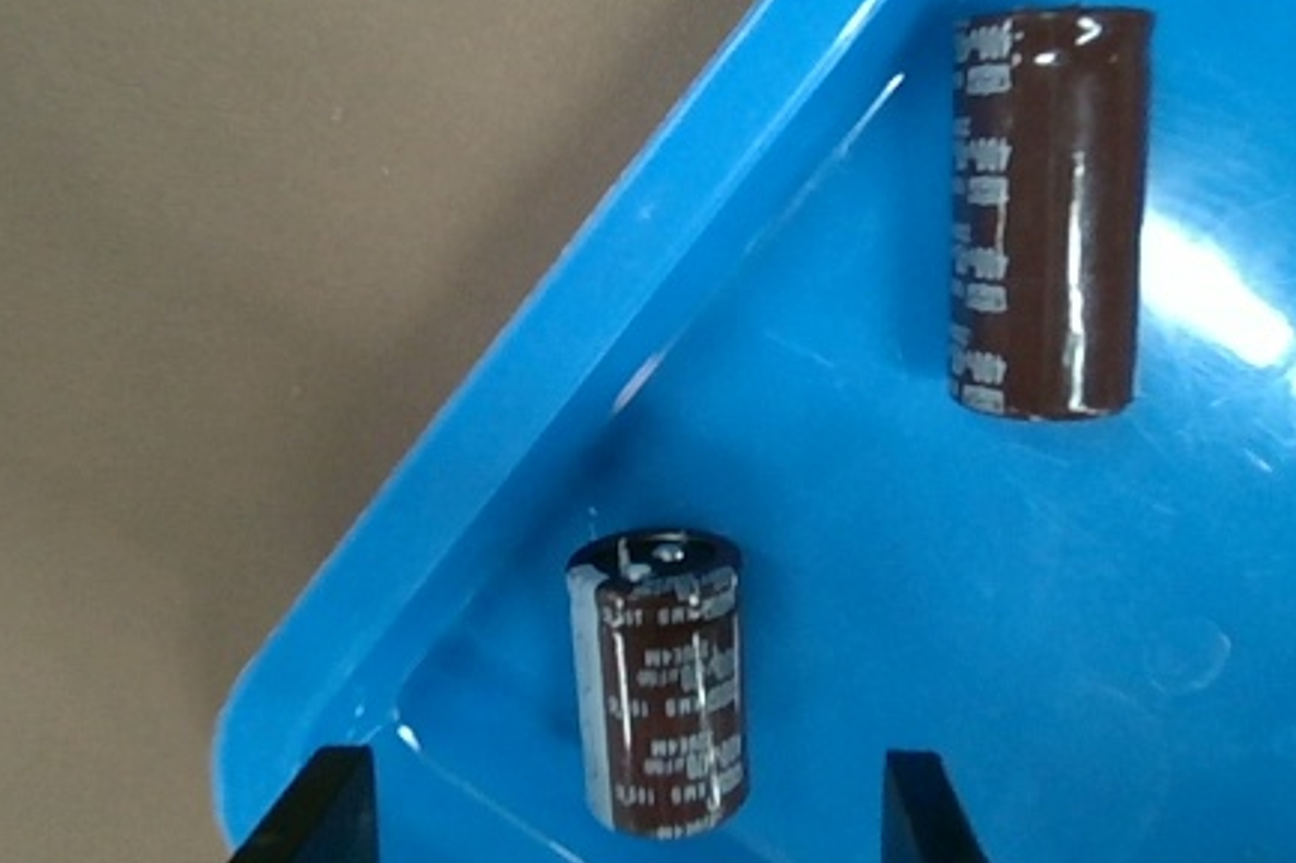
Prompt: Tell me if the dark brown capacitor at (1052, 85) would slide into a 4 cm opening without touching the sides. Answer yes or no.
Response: yes

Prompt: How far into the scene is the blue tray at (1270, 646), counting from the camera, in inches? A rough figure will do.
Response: 9 in

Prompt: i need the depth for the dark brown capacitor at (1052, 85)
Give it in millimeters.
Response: 167 mm

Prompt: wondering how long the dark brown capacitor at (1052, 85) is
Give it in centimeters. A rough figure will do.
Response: 6 cm

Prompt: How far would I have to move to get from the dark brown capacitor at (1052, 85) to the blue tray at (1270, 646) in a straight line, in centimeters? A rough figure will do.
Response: 12 cm

